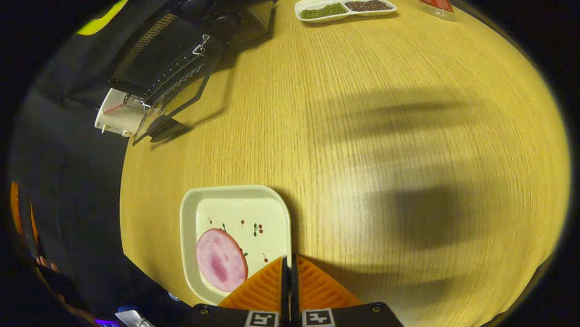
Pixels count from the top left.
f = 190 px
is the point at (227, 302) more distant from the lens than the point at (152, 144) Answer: No
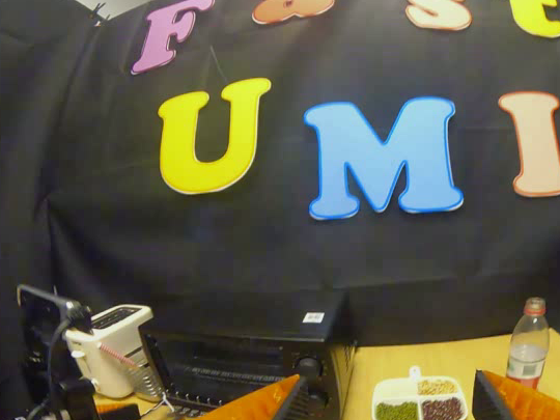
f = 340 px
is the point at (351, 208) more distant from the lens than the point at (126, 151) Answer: No
